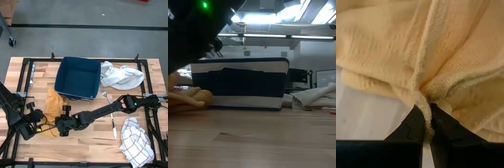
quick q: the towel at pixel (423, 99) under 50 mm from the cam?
No
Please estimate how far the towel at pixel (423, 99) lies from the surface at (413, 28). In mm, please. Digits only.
101
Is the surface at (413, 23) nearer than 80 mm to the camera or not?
No
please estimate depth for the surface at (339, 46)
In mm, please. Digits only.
182
